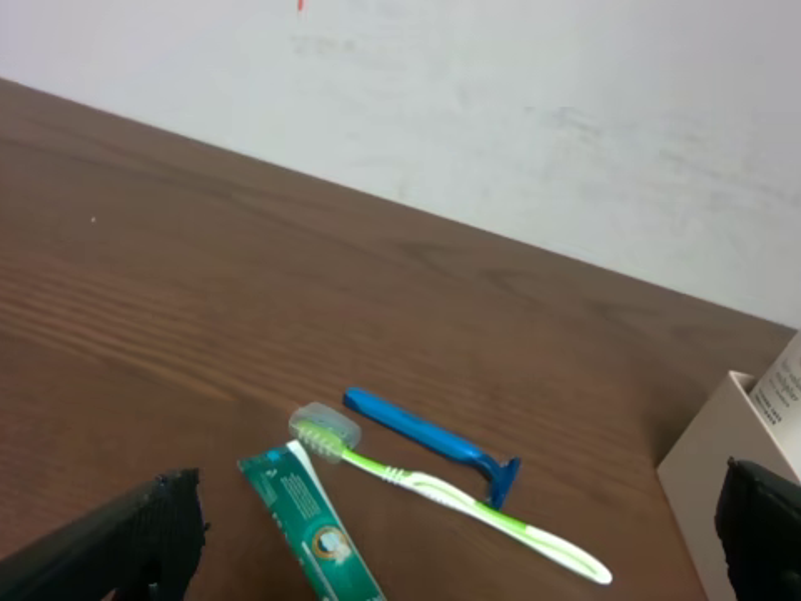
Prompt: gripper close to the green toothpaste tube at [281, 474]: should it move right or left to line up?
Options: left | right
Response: left

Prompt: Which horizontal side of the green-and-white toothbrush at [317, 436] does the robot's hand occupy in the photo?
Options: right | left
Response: right

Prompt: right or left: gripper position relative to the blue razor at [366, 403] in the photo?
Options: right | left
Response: right

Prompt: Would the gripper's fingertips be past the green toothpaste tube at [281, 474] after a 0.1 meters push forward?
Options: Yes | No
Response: No

